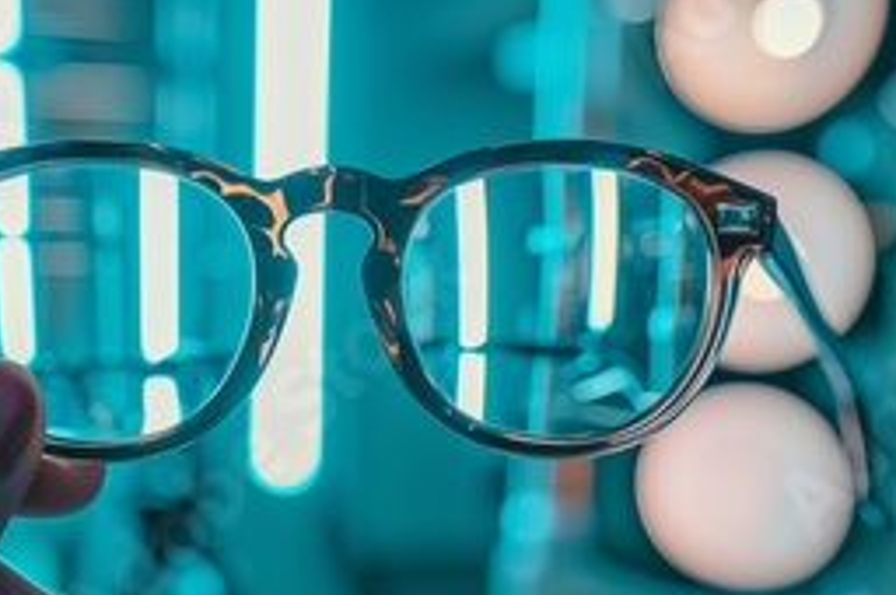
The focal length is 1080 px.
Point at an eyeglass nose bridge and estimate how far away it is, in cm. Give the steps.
Location: (337, 201)
Edge pixels: (264, 194), (404, 208)
Size in pixels = sqrt((404 - 264)^2 + (208 - 194)^2) = 141 px
Real size: about 2.1 cm
Depth = focal length * real size / size in pixels = 1080 * 2.1 / 141 = 16.1 cm
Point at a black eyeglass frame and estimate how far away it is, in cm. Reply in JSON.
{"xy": [383, 267], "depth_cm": 16.2}
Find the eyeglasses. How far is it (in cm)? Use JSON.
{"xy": [442, 288], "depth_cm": 17.5}
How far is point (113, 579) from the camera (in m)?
0.24
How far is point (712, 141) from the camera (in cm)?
24.0
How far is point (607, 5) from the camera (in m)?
0.24
